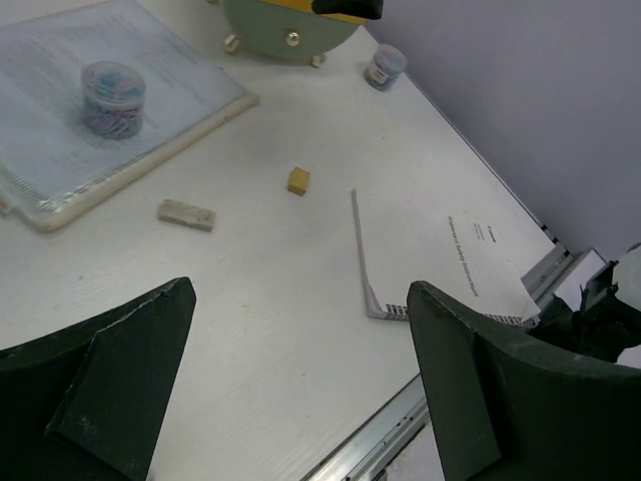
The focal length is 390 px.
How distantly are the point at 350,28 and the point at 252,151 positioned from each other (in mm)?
232

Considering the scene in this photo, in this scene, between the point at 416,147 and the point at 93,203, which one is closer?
the point at 93,203

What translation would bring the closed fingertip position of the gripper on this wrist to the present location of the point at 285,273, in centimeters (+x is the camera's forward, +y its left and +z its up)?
(27.8, 2.4, -1.4)

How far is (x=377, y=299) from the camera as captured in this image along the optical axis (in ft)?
1.452

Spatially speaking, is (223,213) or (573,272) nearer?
(223,213)

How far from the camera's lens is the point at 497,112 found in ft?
2.426

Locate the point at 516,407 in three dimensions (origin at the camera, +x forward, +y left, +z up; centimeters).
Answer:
(7.0, -3.7, -2.9)

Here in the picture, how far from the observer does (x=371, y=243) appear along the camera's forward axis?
1.621 ft

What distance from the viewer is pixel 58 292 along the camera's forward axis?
1.074 feet

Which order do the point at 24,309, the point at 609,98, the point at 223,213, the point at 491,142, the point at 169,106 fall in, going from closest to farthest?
the point at 24,309
the point at 223,213
the point at 169,106
the point at 609,98
the point at 491,142

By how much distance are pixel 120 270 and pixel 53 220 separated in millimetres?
70

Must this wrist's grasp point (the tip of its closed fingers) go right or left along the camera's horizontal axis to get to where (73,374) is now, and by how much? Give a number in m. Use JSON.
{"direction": "left", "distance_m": 0.043}

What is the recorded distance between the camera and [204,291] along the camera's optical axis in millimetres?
380

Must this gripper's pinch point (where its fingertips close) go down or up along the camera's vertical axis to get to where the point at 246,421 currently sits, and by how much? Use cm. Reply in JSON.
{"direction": "down", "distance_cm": 13.5}

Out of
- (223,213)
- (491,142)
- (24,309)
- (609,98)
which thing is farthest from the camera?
(491,142)

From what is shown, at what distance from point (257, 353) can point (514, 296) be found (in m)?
0.372

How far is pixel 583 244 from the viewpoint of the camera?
2.336ft

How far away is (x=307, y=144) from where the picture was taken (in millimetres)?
548

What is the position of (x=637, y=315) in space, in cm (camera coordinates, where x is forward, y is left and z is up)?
(40.9, -34.1, -7.4)

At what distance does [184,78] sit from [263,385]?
0.396 metres

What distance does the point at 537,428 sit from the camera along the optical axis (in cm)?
6.4

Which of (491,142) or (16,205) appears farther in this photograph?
(491,142)

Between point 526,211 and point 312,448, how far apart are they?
0.566m

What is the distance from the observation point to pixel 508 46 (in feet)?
2.269

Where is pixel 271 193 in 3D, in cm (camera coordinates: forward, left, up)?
(47.6, 4.9, 6.1)

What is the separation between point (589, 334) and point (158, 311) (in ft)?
1.630

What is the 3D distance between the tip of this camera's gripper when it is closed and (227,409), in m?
0.233
